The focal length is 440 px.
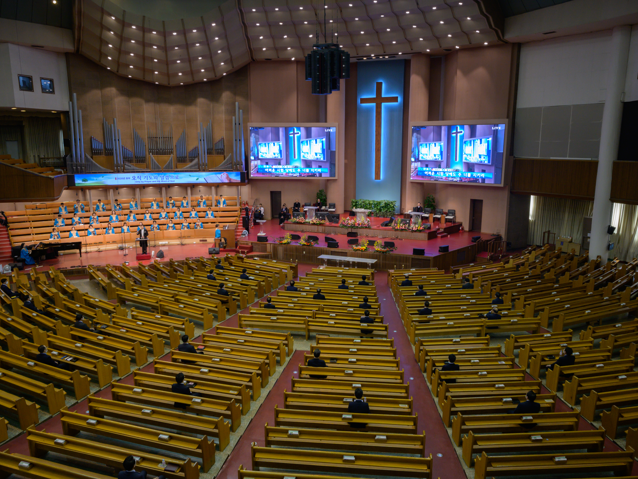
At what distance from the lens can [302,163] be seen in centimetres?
2394

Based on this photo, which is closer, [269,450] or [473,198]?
[269,450]

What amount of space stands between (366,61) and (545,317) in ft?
61.0

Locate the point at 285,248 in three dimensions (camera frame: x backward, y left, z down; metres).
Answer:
(-18.96, 1.42, 0.36)

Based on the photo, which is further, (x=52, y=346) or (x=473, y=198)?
(x=473, y=198)

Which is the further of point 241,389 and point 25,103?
point 25,103

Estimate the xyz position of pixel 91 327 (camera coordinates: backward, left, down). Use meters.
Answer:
(-10.28, 5.21, 2.01)

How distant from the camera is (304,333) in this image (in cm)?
1105

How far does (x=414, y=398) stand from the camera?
26.7ft

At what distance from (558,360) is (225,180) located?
62.8 ft

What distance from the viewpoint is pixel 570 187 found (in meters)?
17.9

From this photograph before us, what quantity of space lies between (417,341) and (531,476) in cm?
462

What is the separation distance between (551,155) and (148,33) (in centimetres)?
1950

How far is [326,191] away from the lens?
2559 cm

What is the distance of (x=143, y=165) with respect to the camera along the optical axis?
2363 cm

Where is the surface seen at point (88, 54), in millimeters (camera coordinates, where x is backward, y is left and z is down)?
(-21143, 10860, -8718)

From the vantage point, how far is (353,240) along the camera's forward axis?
18.1 meters

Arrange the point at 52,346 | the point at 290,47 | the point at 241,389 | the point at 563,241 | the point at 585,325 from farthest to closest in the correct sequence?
the point at 290,47 → the point at 563,241 → the point at 585,325 → the point at 52,346 → the point at 241,389

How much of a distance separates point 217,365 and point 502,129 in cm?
1650

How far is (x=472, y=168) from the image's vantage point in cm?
2072

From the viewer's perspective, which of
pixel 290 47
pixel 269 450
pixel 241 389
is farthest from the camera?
pixel 290 47

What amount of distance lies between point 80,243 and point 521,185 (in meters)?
18.7

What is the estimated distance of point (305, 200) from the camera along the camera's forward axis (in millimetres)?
25846
